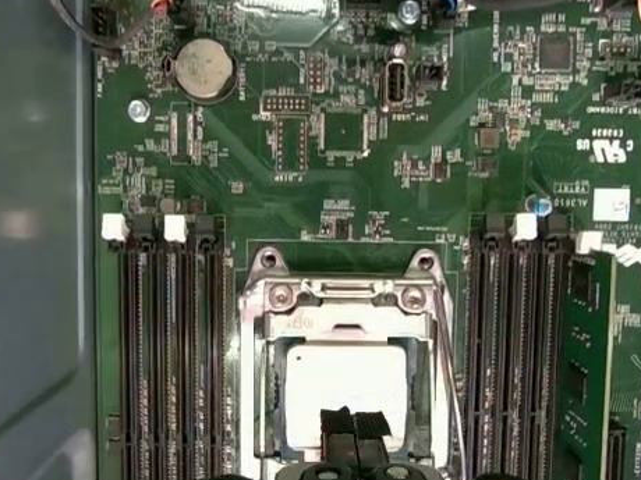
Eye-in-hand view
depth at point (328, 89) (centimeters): 19
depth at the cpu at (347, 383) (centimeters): 19
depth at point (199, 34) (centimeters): 19
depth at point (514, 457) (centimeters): 20
